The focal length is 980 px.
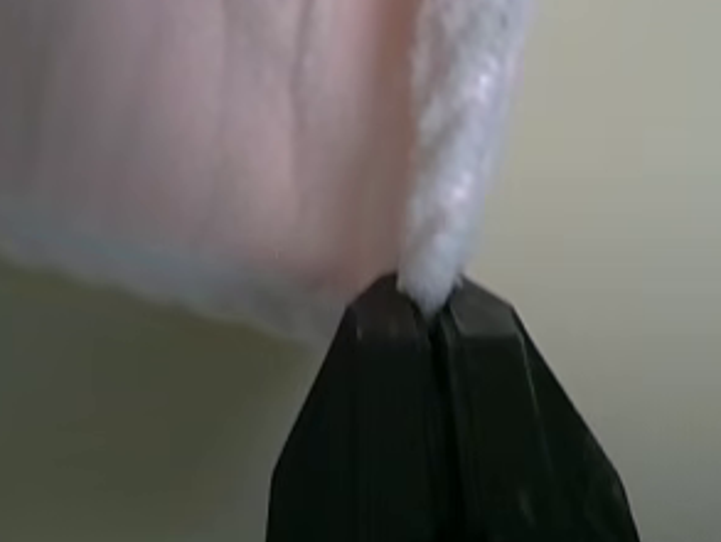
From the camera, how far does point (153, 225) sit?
155 millimetres

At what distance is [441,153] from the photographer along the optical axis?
0.120 m

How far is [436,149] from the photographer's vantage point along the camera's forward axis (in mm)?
121

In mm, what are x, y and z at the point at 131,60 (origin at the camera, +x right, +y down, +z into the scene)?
(-35, -32, 148)

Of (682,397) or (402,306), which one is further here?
(682,397)

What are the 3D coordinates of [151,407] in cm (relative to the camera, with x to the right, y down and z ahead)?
(-3.5, 2.3, 16.5)

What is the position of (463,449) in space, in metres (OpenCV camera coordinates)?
(0.009, 0.016, 0.087)

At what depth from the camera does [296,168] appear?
0.148 meters

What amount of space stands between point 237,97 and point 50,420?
0.063 m

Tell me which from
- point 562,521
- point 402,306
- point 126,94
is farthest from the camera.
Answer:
point 126,94

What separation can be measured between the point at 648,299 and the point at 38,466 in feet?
0.356

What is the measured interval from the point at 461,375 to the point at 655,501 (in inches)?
3.94

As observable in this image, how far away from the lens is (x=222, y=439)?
0.168 metres

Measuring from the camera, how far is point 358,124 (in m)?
0.143

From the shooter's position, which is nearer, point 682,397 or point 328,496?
point 328,496

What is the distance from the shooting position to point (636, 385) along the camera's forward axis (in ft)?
0.574

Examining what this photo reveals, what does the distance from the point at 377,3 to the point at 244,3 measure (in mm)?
21

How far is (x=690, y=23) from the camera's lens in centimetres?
15.8

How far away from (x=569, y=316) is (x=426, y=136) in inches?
2.38

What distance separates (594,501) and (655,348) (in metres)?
0.096

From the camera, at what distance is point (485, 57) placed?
0.402 feet

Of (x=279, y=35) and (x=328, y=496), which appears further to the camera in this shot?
(x=279, y=35)

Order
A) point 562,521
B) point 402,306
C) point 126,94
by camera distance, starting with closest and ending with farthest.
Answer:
1. point 562,521
2. point 402,306
3. point 126,94
